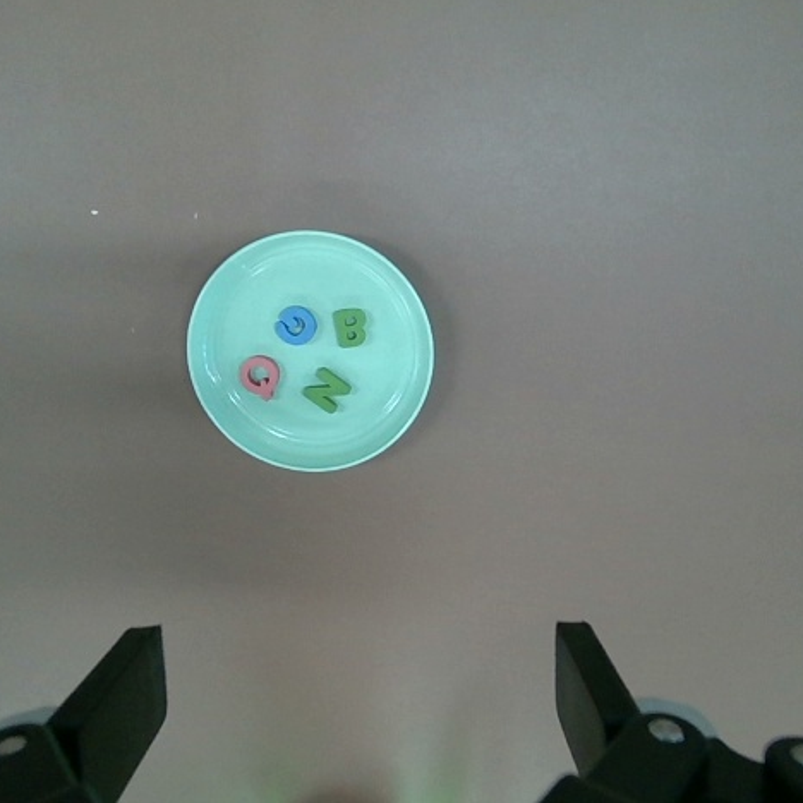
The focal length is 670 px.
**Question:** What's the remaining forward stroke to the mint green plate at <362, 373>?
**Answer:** ~40 cm.

